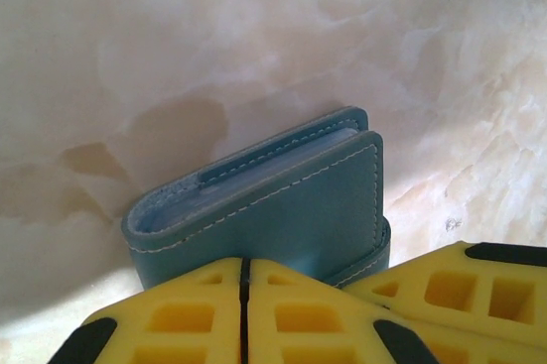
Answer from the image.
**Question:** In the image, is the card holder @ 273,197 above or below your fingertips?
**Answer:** In the image, the card holder @ 273,197 is above the fingertips.

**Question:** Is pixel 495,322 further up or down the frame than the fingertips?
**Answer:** Pixel 495,322 is further down in the frame.

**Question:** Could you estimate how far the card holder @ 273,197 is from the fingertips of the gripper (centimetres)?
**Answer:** About 2.1 centimetres from the card holder @ 273,197.

